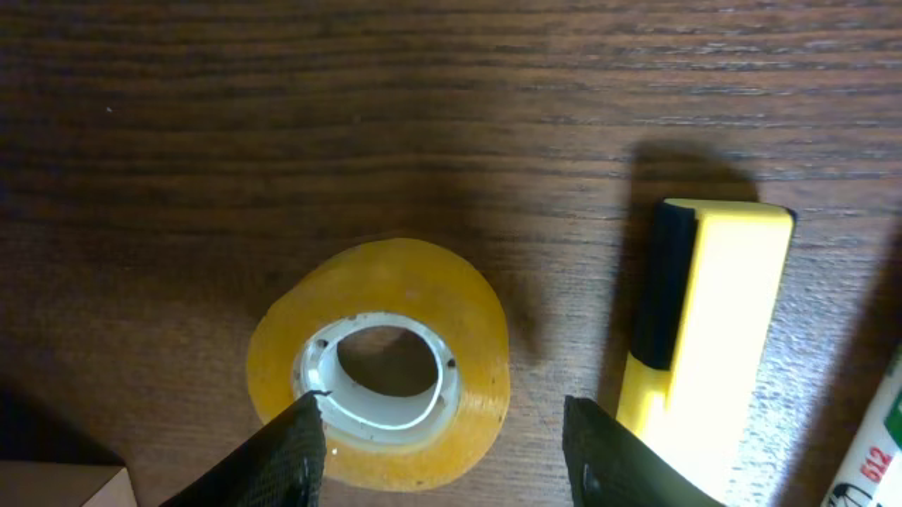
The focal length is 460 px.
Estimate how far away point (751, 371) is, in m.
0.088
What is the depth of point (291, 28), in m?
0.094
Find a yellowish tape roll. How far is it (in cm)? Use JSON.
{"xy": [405, 442], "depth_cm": 10.0}
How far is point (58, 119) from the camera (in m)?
0.105
